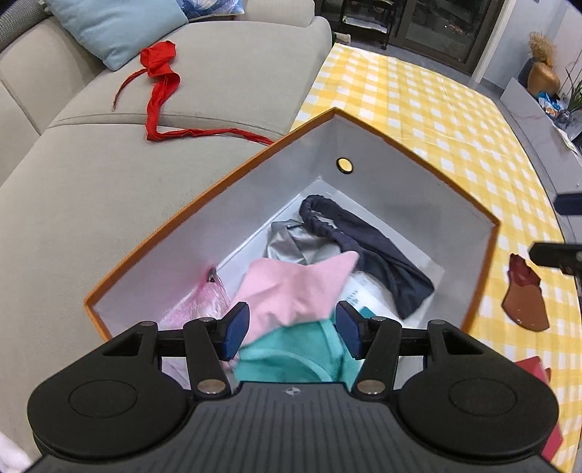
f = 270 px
Does the spot at pixel <349, 30> lie beyond 100 cm of the camera?

Yes.

What's the depth to the spot at pixel <489, 342> in centimeters? Number only.

26.4

Can you see whether the spot at pixel <370, 293> or the spot at pixel <321, 32> is farther from the camera?

spot at pixel <321, 32>

Is the spot at pixel <193, 241> farther from the camera than the spot at pixel <488, 305>, or is it the other way around?

spot at pixel <488, 305>

Taking depth into account, what's the distance between the spot at pixel <489, 342> and the spot at pixel <251, 72> in centimeters? Number only.

65.2

What distance separates the spot at pixel <251, 72> from the camera in centimeters? Number only.

50.4

What distance separates the spot at pixel <193, 241> from the spot at pixel <488, 305> in centimeters? Number only.

36.6

